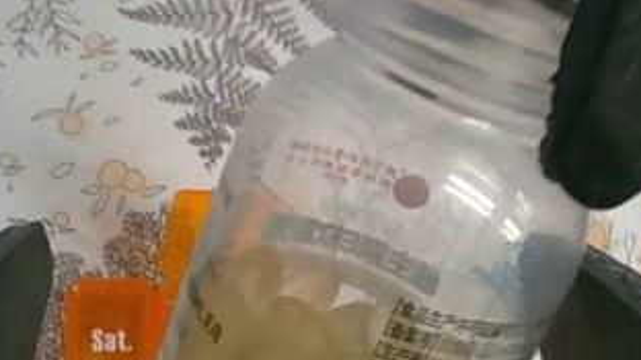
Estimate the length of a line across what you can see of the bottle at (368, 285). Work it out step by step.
Actual size: about 4.3 cm
Endpoints: (211, 216), (530, 358)
Size in pixels = sqrt((530 - 211)^2 + (358 - 216)^2) = 349 px
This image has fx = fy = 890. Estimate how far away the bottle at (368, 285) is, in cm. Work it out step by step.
Distance = focal length * actual size / size in pixels = 890 * 4.3 / 349 = 11.0 cm
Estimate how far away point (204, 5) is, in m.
0.352
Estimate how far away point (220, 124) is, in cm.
33.7
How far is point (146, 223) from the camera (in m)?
0.318
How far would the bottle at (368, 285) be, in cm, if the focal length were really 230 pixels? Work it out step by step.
Distance = focal length * actual size / size in pixels = 230 * 4.3 / 349 = 2.8 cm
